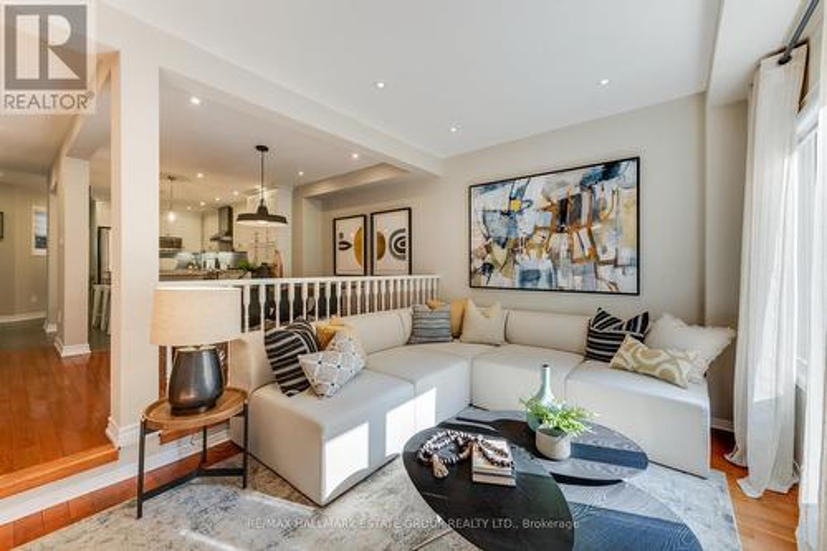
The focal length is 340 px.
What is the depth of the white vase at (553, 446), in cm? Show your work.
Endpoints: (535, 444), (571, 444)
Actual size ≈ 17.1 cm
Size in the image = 571 - 535 = 36 px
Distance = focal length · actual size / size in the image = 340 · 17.1 / 36 = 161.5 cm
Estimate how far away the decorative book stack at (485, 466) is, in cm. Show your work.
Endpoints: (492, 437), (492, 484)
Actual size ≈ 19.6 cm
Size in the image = 484 - 437 = 47 px
Distance = focal length · actual size / size in the image = 340 · 19.6 / 47 = 141.8 cm
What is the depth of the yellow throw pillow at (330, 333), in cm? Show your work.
Endpoints: (317, 343), (342, 319)
Actual size ≈ 26.3 cm
Size in the image = √((342 - 317)² + (343 - 319)²) = 35 px
Distance = focal length · actual size / size in the image = 340 · 26.3 / 35 = 255.5 cm
